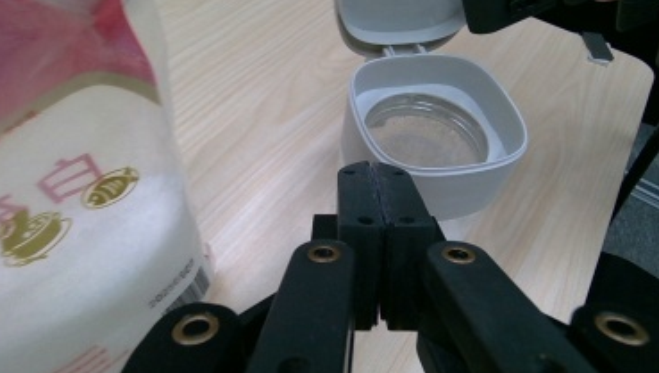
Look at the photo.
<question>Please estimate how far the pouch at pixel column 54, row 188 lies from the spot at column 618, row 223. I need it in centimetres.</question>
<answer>125.1</answer>
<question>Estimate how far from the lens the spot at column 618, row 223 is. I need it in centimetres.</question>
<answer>101.0</answer>
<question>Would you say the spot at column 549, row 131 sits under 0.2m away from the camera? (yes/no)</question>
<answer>no</answer>
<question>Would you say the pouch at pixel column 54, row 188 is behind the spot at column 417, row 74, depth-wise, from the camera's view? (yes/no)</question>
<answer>no</answer>
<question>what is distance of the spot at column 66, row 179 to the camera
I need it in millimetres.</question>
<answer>107</answer>
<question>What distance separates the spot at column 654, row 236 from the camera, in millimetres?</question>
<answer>992</answer>
